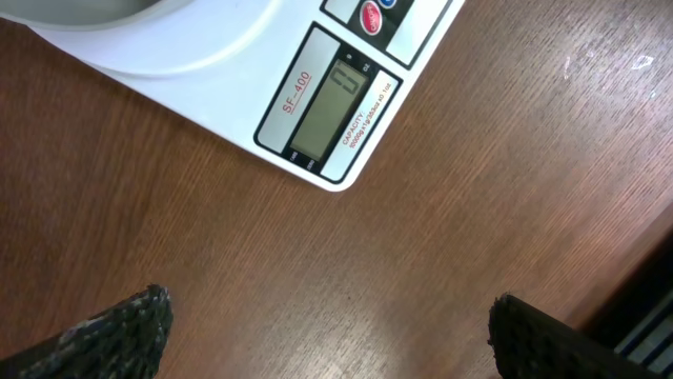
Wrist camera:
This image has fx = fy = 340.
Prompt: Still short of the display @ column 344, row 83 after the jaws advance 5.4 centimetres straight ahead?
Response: Yes

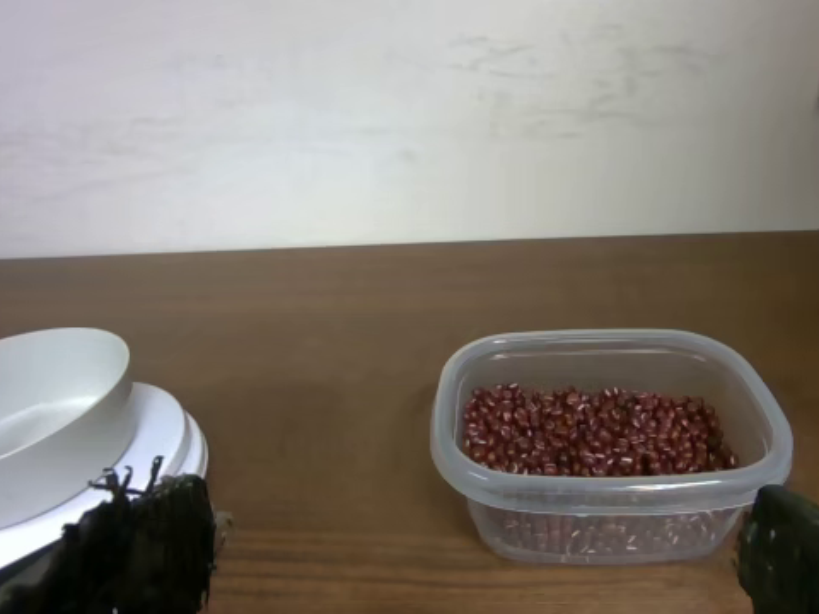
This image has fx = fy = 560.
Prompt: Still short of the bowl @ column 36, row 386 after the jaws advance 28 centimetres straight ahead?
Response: No

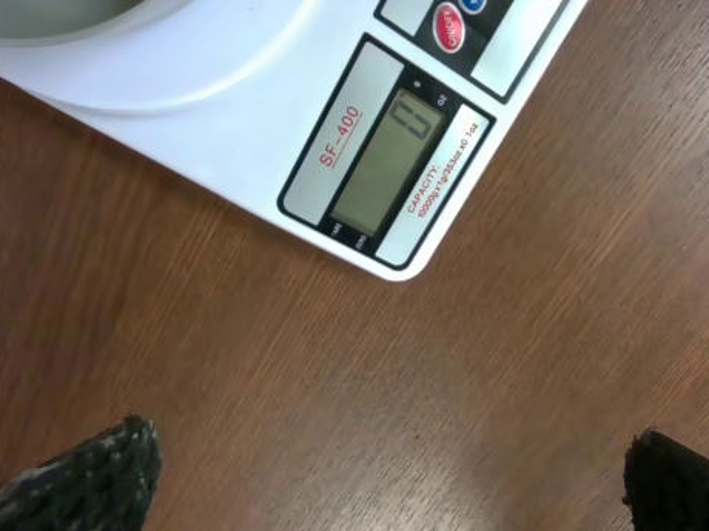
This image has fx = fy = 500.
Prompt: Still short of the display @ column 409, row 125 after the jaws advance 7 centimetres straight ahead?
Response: Yes

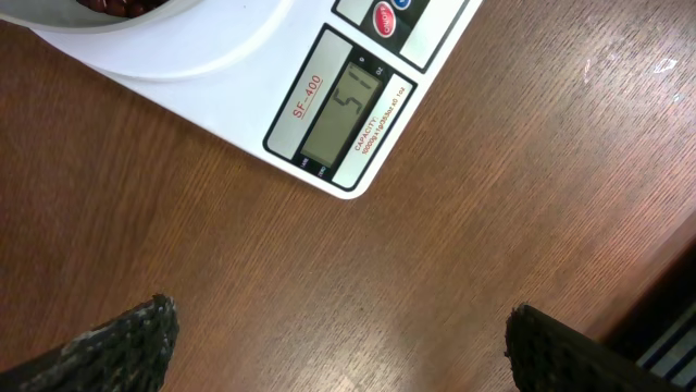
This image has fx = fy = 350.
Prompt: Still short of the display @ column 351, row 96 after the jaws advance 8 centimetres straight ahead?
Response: Yes

